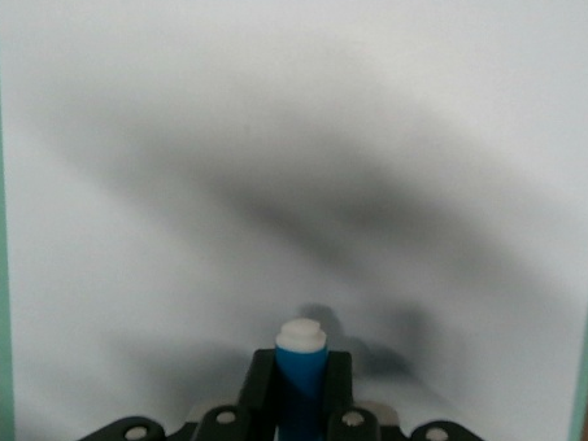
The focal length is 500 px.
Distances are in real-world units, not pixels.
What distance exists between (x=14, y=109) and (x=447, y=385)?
18.2 centimetres

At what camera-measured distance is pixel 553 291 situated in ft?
0.562

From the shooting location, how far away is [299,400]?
145 mm

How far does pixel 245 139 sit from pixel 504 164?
0.290 feet

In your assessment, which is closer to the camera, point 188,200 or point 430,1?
point 430,1

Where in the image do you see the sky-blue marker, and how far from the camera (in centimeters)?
[299, 406], 14.5 centimeters

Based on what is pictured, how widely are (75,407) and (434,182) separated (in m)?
0.159

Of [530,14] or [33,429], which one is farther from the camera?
[33,429]

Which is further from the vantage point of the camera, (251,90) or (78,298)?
(78,298)

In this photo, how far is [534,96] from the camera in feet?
0.523

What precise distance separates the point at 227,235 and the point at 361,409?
3.20 inches

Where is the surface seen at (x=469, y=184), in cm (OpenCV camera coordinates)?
(6.0, -1.2, 16.7)

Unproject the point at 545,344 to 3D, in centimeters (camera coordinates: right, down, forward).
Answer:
(9.1, 4.5, 17.5)

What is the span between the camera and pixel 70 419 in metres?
0.202

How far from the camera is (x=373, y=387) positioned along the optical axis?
18.5cm

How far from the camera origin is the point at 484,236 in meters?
0.170

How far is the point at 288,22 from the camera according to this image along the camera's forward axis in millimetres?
164

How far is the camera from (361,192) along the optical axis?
0.565 feet
